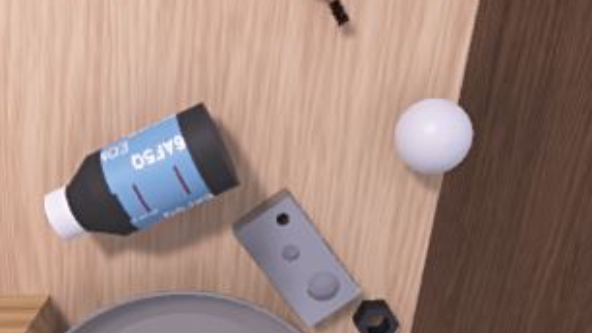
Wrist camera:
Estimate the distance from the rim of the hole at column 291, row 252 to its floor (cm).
around 0.5 cm

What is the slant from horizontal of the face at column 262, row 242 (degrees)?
around 0°

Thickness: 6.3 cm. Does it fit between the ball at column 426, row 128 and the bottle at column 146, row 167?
yes

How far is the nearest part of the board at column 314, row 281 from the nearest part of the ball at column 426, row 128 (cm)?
around 6.5 cm

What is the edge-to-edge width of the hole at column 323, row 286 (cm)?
around 2.1 cm

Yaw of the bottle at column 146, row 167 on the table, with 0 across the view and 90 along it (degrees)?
around 23°

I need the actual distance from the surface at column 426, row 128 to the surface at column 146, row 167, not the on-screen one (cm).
around 15.2 cm

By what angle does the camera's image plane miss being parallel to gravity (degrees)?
around 75°

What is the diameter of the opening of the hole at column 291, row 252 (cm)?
around 1.1 cm

